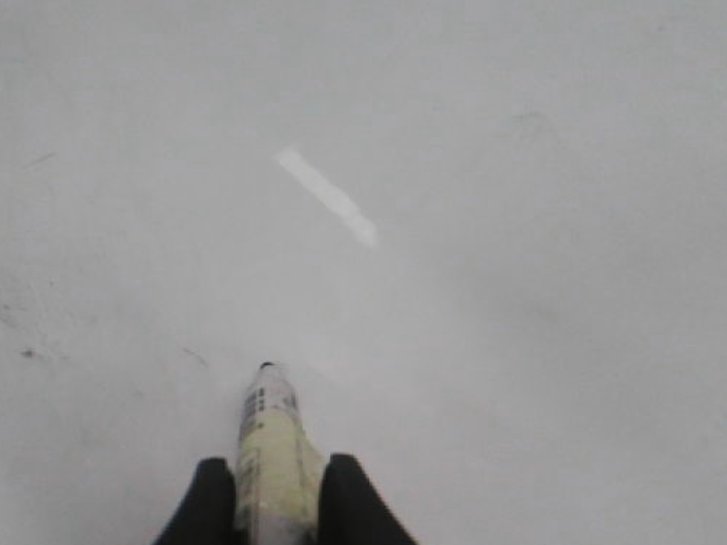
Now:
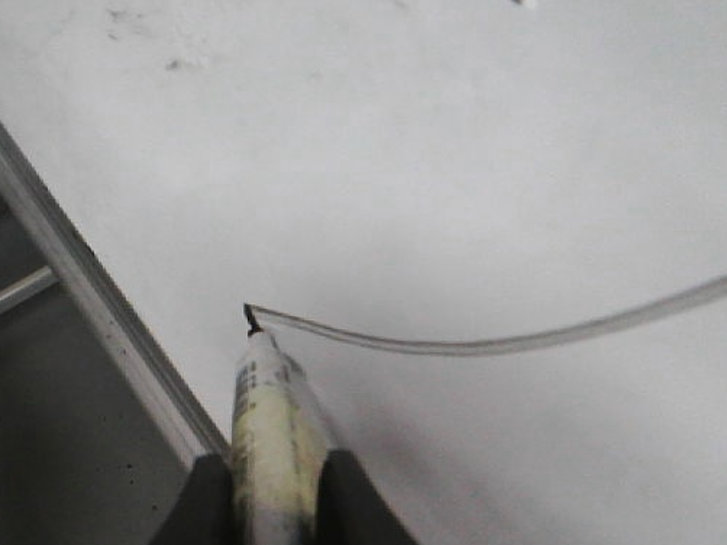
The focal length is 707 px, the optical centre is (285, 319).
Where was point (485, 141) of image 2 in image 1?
hidden
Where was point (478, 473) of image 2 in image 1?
out of view
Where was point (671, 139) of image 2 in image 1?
[417, 522]
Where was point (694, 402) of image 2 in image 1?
out of view
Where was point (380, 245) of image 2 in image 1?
out of view
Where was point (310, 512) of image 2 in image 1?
on the gripper
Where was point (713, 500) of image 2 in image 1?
out of view
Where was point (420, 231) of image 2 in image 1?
out of view
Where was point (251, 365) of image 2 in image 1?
out of view
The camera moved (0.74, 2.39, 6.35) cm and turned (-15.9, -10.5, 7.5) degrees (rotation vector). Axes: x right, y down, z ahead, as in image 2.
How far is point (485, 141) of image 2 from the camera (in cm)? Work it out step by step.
In image 1: hidden, so can't triangulate
Depth by eye ≈ 13.7 cm
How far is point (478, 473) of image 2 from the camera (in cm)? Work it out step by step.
In image 1: out of view, so can't triangulate
Depth by eye ≈ 15.3 cm
